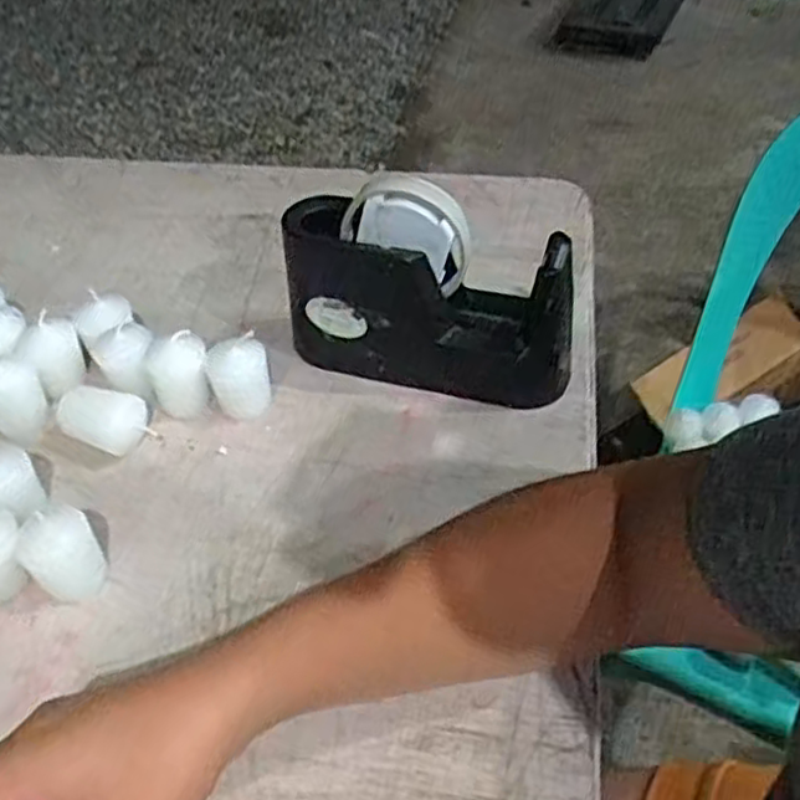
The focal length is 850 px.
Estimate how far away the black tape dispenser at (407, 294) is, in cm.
52.8
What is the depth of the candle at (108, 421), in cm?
52.9
